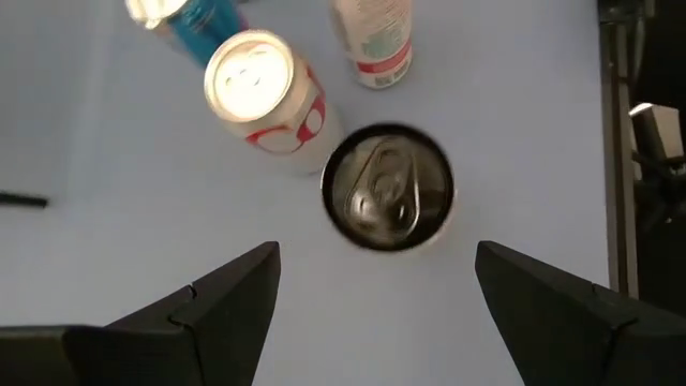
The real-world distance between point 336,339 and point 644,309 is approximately 24.0cm.
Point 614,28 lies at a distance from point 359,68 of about 20.5cm.
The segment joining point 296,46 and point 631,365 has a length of 31.8cm.
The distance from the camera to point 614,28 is 27.2cm.
